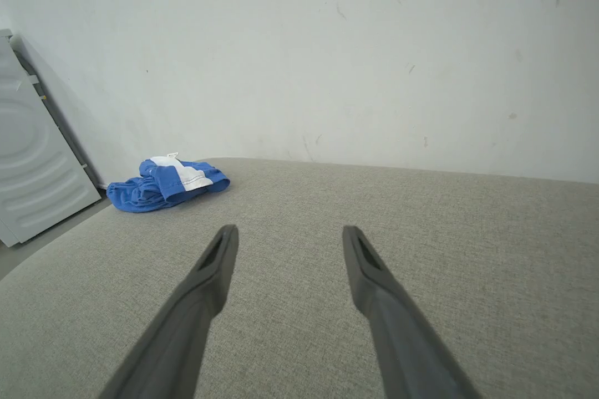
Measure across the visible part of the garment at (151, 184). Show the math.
True span ~ 19.3 cm
Edges: (109, 198), (211, 166)
Span in pixels = sqrt((211 - 109)**2 + (198 - 166)**2) = 107 px
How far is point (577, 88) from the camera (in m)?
0.352
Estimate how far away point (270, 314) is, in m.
0.216
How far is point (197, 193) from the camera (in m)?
0.419
